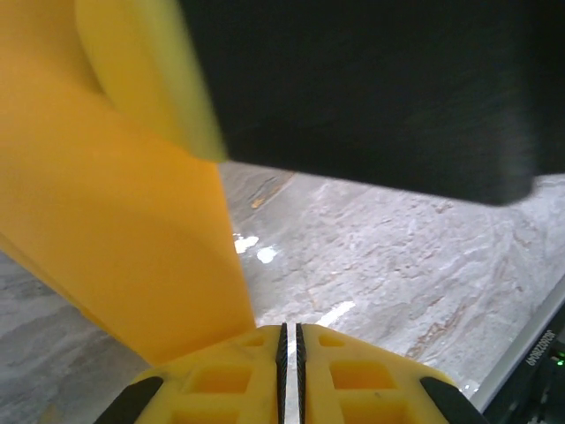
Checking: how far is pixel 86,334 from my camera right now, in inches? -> The depth is 3.0 inches.
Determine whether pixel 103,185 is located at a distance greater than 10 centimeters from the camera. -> no
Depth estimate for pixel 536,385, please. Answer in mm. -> It's roughly 267 millimeters from the lens.
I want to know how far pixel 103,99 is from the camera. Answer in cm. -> I'd say 6.7 centimeters.
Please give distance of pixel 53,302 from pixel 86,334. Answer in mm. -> Estimated: 11 millimeters.
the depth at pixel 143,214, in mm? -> Looks like 75 millimeters.
